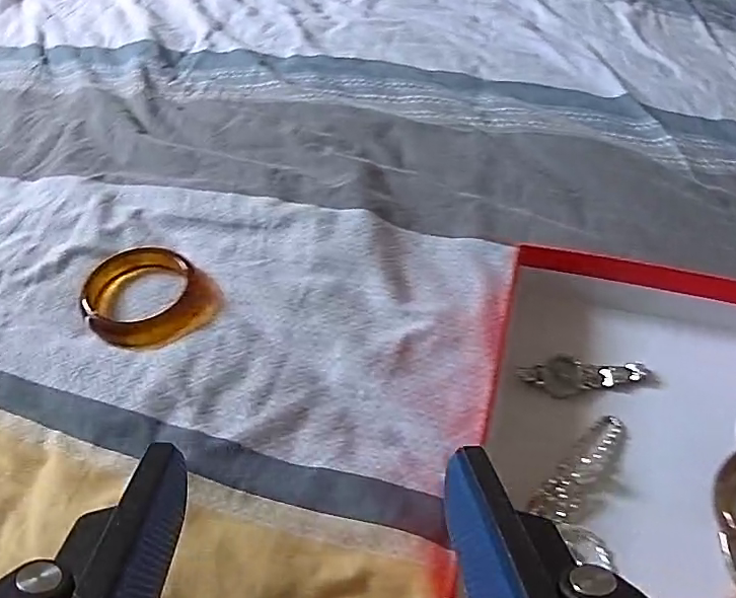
what depth is the surface at (658, 109) at
I need it in mm. Digits only.
539

ok so the surface at (488, 118) and the surface at (265, 229), which one is further away from the camera in this shot
surface at (488, 118)

is the surface at (126, 311) more distant from the lens than the surface at (51, 127)
no

What is the Euclidean distance between the surface at (414, 121) and the surface at (126, 311) (mm)? Digits only.
286

How far would I have to move to get from the surface at (488, 118) to the surface at (658, 109) in a straight line (mm)? Digits only.
180

Between the surface at (265, 229) and the surface at (384, 456), what's the distance (mm)? Digits only.
177

Need to know the nearer one: the surface at (384, 456) or the surface at (414, 121).
surface at (384, 456)

